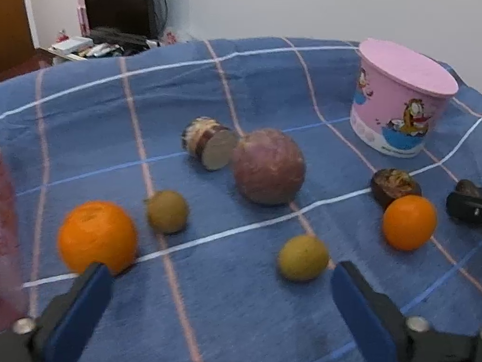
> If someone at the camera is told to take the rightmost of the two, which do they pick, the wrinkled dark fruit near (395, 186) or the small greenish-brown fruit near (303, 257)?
the wrinkled dark fruit
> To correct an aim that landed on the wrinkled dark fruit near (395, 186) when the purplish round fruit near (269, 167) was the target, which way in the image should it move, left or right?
left
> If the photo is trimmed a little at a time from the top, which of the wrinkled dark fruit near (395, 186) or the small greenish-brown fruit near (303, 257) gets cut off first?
the wrinkled dark fruit
